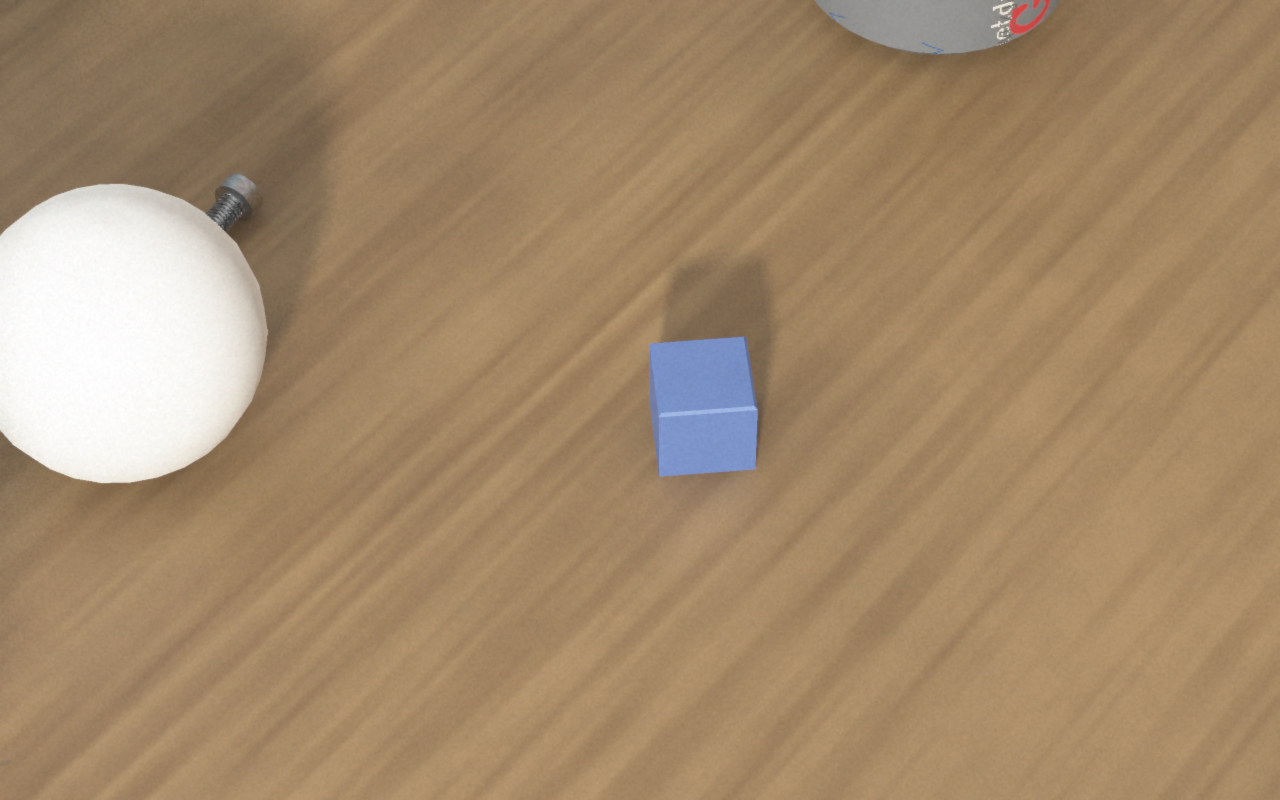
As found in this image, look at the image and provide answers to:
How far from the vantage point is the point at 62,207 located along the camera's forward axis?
1.837 feet

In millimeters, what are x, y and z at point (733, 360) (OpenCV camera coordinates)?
(18, -8, 582)

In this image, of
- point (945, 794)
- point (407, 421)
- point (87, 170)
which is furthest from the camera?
point (87, 170)

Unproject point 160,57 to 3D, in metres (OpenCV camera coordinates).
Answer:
(-0.106, -0.075, 0.666)

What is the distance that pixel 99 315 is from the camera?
0.546m

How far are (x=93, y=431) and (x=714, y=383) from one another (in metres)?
0.117

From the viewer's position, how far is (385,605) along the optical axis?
1.863ft

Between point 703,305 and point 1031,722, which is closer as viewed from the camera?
point 1031,722

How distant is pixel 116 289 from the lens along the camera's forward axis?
1.796ft

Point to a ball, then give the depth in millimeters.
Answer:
(124, 333), 547 millimeters

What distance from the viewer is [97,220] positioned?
21.84 inches

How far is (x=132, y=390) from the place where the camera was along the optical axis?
54.9cm

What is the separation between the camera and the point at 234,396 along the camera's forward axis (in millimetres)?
565

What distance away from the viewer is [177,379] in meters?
0.552

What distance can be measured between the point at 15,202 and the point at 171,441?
0.337ft

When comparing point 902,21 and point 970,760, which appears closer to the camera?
point 970,760

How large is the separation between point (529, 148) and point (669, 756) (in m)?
0.159

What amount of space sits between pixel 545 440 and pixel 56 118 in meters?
0.141
